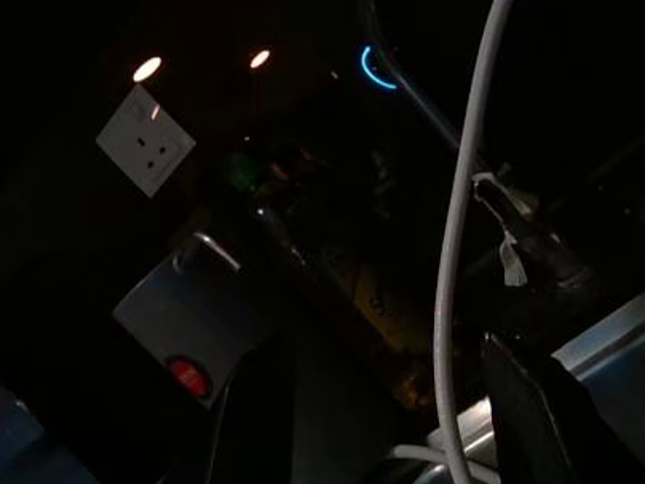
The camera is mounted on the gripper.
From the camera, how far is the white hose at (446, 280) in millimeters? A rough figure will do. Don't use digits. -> Three hundred eighty-five millimetres
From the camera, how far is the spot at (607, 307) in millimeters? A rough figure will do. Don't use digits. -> Four hundred thirty-two millimetres
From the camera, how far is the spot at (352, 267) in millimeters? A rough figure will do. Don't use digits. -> Five hundred twenty millimetres
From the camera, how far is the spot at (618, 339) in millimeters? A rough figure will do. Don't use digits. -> Four hundred twenty millimetres
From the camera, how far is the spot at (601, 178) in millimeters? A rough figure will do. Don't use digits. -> Five hundred six millimetres
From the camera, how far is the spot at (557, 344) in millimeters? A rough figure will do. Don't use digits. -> Four hundred fifty-five millimetres
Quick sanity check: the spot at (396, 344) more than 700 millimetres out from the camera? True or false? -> False
